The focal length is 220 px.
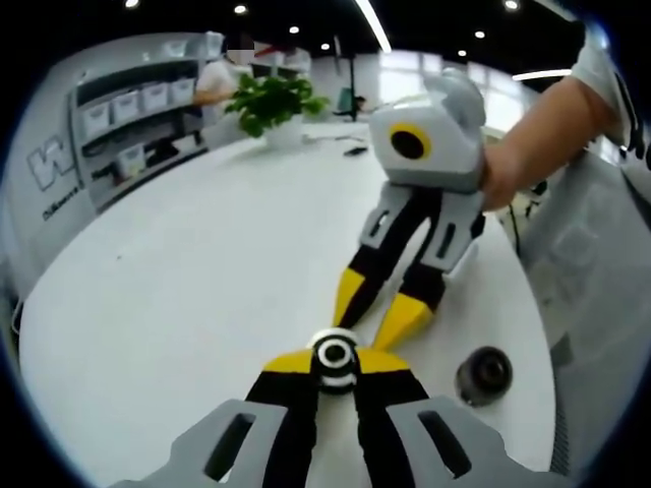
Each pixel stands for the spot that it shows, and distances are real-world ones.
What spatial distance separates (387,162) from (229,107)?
0.671 meters

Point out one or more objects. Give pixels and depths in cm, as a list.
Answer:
- small silver metal wheel [335, 353]: 12.4 cm

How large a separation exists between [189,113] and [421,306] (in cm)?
293.0

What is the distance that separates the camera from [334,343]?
12.7 cm

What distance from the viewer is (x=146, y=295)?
180 mm

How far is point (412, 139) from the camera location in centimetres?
11.4

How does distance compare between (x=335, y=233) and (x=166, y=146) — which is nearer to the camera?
(x=335, y=233)

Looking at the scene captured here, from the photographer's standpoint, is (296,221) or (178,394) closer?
(178,394)

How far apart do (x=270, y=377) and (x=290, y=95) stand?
734mm

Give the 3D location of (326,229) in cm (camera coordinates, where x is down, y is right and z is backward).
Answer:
(-2.5, -0.5, -26.7)

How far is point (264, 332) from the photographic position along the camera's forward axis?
15.4 centimetres

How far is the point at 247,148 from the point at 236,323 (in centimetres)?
88.5

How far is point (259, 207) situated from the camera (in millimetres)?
327

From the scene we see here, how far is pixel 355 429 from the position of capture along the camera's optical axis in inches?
3.74

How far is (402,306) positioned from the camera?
0.399 feet

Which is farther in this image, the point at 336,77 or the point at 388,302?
the point at 336,77

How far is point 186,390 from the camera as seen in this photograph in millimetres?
107

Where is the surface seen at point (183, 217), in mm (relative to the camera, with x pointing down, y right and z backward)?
(-60, -271, -330)
